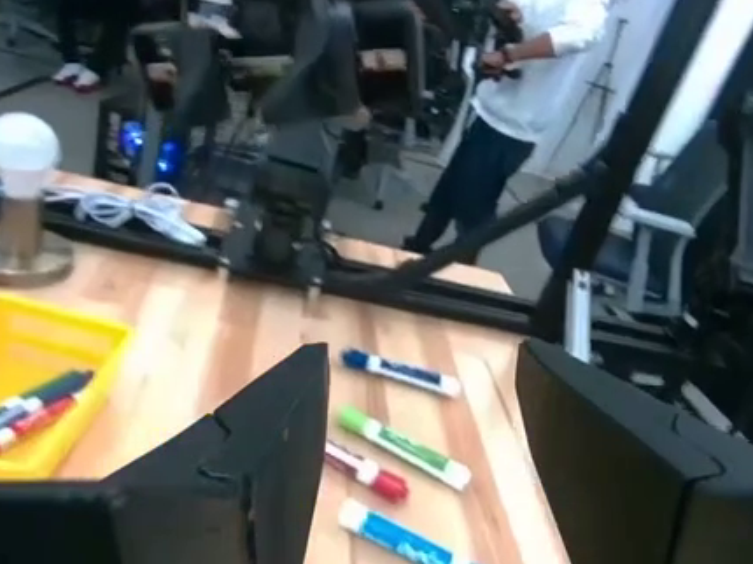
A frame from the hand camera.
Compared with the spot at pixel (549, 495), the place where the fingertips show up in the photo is higher.
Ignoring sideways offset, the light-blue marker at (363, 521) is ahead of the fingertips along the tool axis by 217 mm.
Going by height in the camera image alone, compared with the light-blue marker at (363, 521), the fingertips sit higher.
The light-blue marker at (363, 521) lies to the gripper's left.
